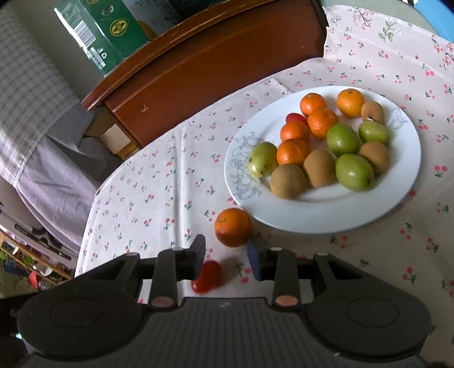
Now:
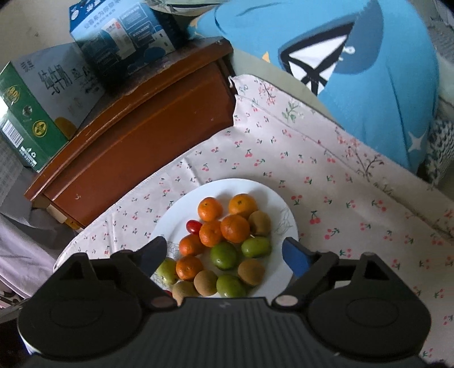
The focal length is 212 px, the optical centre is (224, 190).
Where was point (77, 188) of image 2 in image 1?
[146, 97]
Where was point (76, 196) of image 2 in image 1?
[143, 108]
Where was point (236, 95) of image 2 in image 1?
[327, 27]
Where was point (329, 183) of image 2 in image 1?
[429, 99]
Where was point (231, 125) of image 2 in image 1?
[321, 56]
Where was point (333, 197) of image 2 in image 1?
[434, 112]
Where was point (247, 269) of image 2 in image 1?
[374, 148]
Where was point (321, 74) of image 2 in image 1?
out of view
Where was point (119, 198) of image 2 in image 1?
[192, 114]
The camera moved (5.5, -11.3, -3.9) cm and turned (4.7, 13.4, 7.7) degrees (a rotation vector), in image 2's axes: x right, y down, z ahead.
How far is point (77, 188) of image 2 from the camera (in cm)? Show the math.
Same point in image 1: (146, 97)
Lens distortion: too large to triangulate
Depth by eye ≈ 34.5 cm
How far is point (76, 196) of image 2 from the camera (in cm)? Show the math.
Same point in image 1: (143, 108)
Lens distortion: too large to triangulate
Depth by eye ≈ 35.5 cm
